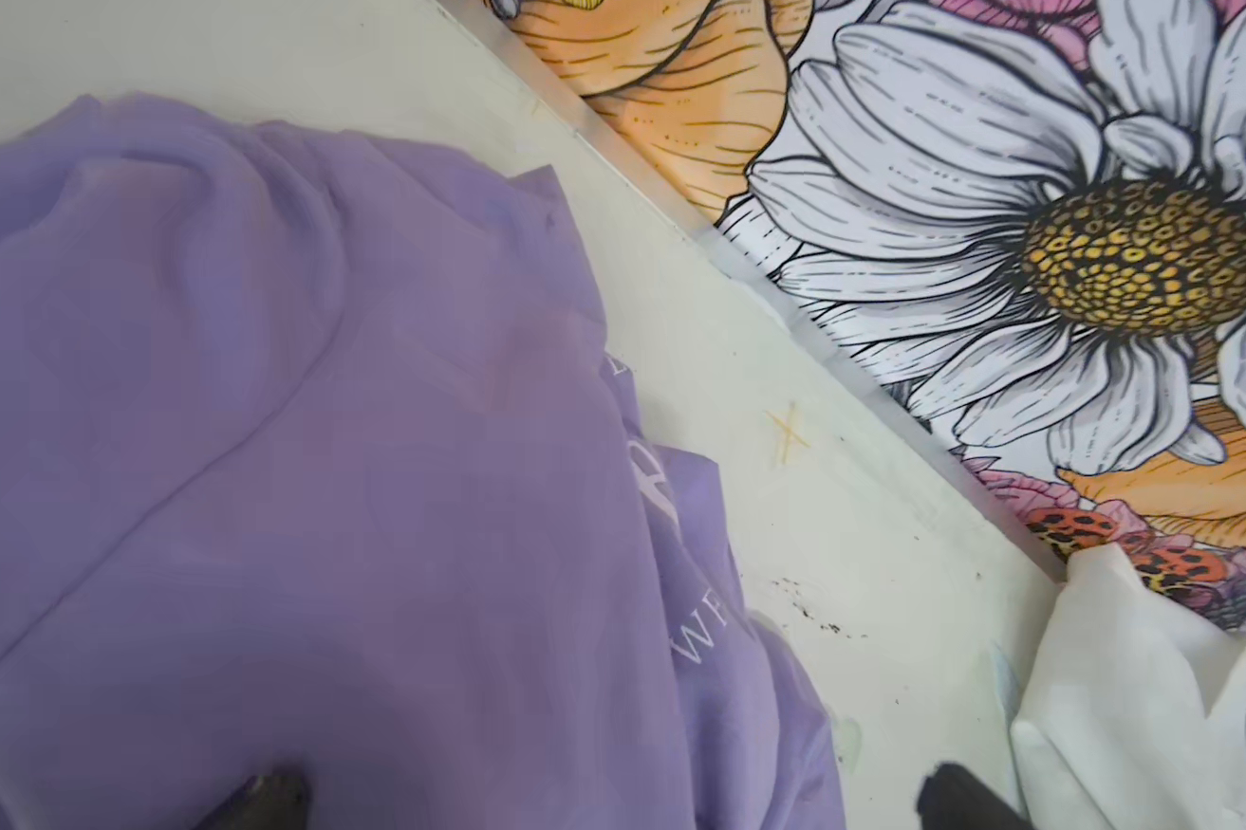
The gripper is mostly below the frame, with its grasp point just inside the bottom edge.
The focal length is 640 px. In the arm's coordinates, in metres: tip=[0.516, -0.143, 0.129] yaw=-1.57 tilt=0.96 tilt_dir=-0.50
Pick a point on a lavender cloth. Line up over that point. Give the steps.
Lavender cloth: pixel (77, 616)
Where the gripper would land: (379, 753)
Error right in the picture ≈ -0.069 m
Error up in the picture ≈ 0.026 m
Picture right, in the arm's axes = (cos(yaw), sin(yaw)) = (cos(-1.57), sin(-1.57)) = (0.001, -1.000)
Picture up, in the arm's axes = (-sin(yaw), cos(yaw)) = (1.000, 0.001)
Move = error right * picture right + error up * picture up = -0.069 * (0.001, -1.000) + 0.026 * (1.000, 0.001) = (0.026, 0.069) m
New position = tip + move = (0.516, -0.143) + (0.026, 0.069) = (0.542, -0.074) m
Distance to move = sqrt(0.026^2 + 0.069^2) = 0.074 m
Lined up already (within 0.02 m)? 0.074 >= 0.02, so no
